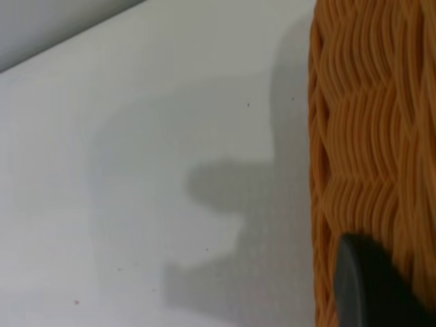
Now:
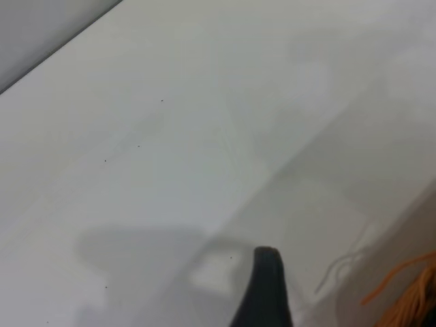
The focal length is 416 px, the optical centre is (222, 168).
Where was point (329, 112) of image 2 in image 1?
out of view
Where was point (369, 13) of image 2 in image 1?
out of view
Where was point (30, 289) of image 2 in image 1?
[118, 230]
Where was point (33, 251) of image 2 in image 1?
[133, 192]
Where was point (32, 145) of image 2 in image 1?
[167, 77]
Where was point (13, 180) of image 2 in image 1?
[138, 110]
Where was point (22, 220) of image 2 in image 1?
[133, 155]
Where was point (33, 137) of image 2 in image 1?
[170, 68]
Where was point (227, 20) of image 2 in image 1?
out of view
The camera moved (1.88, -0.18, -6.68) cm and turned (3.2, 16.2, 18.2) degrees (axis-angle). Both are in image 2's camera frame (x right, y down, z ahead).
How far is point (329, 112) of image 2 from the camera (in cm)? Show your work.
In image 1: out of view, so can't triangulate
Depth ≈ 38.4 cm
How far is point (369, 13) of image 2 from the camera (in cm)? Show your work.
In image 1: out of view, so can't triangulate
Depth ≈ 41.6 cm
